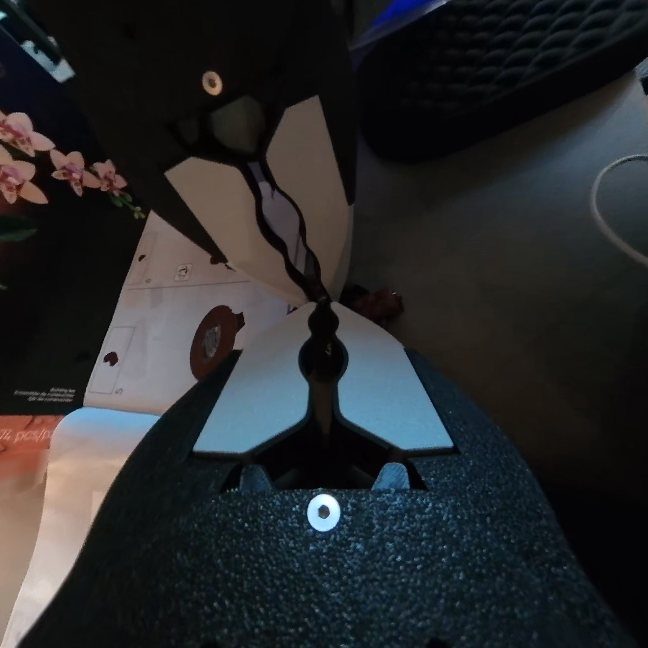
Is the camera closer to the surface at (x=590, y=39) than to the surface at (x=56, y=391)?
Yes
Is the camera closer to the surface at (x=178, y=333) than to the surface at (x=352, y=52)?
Yes
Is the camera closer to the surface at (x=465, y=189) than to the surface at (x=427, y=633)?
No
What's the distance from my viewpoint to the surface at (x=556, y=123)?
17.0 centimetres
